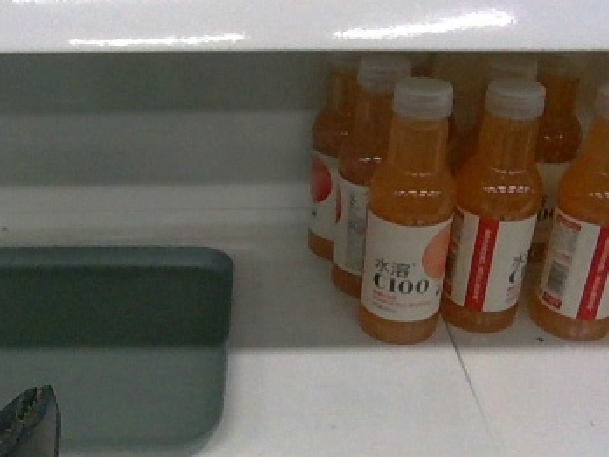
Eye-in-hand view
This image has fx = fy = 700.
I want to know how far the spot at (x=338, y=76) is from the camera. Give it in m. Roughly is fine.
about 0.59 metres

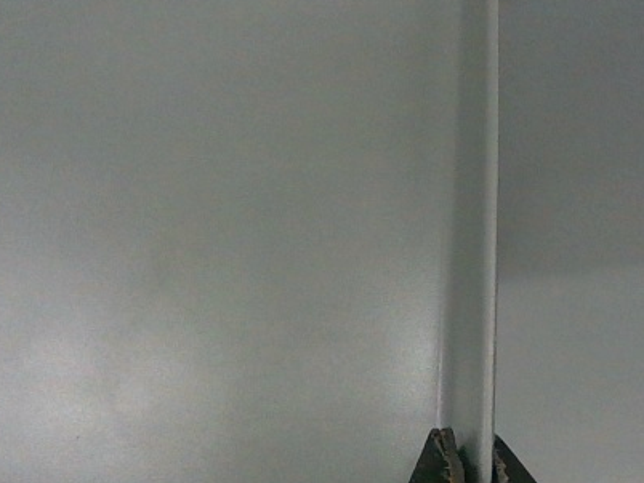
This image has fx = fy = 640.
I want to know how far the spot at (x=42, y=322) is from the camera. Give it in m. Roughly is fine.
about 0.13 metres

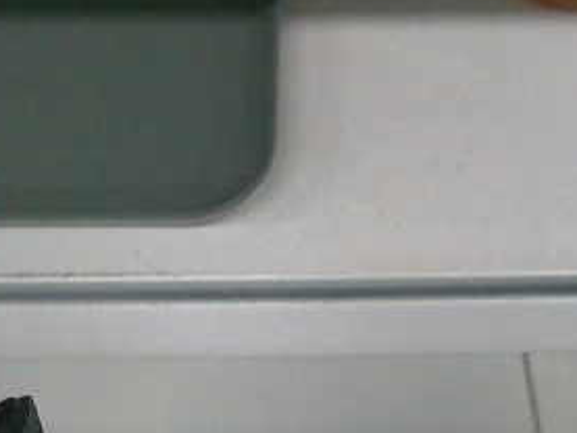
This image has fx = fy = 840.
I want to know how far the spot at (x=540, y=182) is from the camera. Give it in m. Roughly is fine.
about 0.32 metres

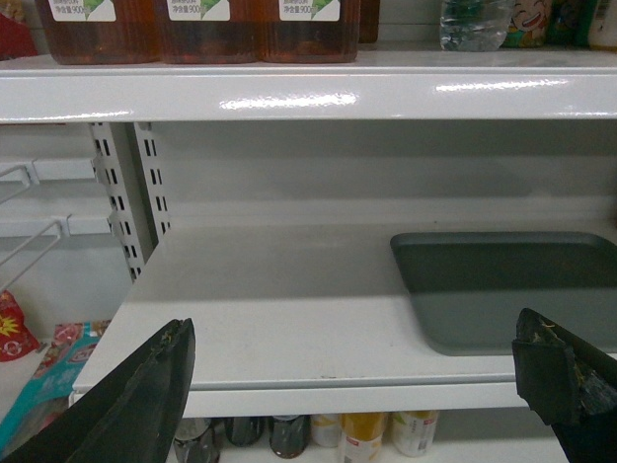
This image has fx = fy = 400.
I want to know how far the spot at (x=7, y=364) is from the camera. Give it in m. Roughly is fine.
about 0.80 metres

